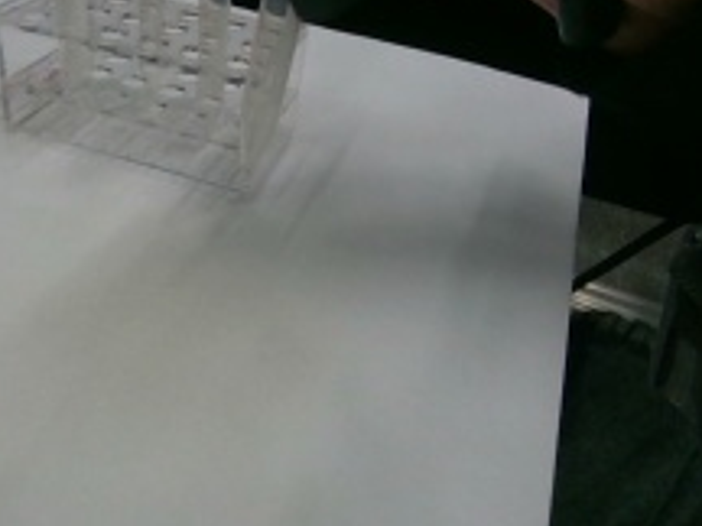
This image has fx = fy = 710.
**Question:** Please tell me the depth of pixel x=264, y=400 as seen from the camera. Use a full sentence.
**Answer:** From where the picture was taken, pixel x=264, y=400 is about 27.4 cm away.

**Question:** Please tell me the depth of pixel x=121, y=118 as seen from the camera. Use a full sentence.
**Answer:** From where the picture was taken, pixel x=121, y=118 is about 39.0 cm away.

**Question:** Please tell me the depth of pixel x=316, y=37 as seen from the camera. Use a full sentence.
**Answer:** From where the picture was taken, pixel x=316, y=37 is about 57.6 cm away.

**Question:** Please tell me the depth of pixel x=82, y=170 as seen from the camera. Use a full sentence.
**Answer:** From where the picture was taken, pixel x=82, y=170 is about 37.0 cm away.

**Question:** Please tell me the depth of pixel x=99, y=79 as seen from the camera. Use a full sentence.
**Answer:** From where the picture was taken, pixel x=99, y=79 is about 35.8 cm away.

